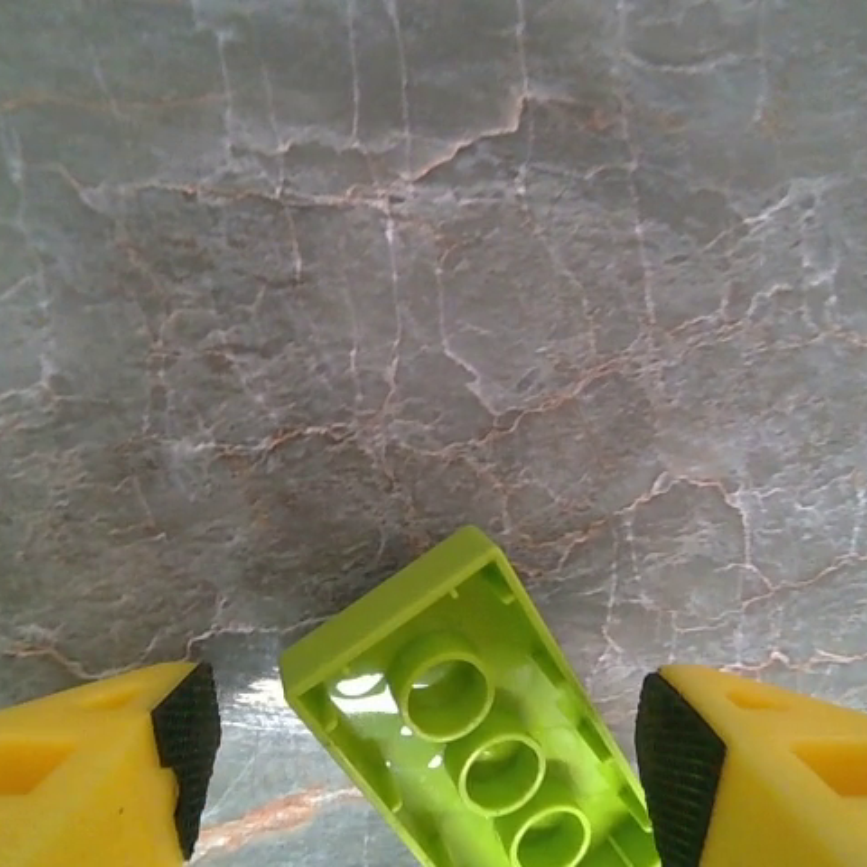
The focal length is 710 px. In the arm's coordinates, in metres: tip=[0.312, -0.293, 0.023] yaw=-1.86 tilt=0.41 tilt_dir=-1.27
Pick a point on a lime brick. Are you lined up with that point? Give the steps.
Lime brick: at (447, 696)
Spot straight below the gripper: (428, 698)
Gap right in the image ≈ 0.003 m
Gap up in the image ≈ -0.002 m
Image right, in the arm's axes = (cos(yaw), sin(yaw)) = (cos(-1.86), sin(-1.86)) = (-0.285, -0.958)
Image up, in the arm's axes = (-sin(yaw), cos(yaw)) = (0.958, -0.285)
Move = gap right * image right + gap up * image up = 0.003 * (-0.285, -0.958) + (-0.002) * (0.958, -0.285) = (-0.003, -0.002) m
Goal = tip + move = (0.312, -0.293) + (-0.003, -0.002) = (0.309, -0.295) m
Distance to move = sqrt((-0.003)^2 + (-0.002)^2) = 0.004 m
Lined up (within 0.02 m)? 0.004 < 0.02, so yes
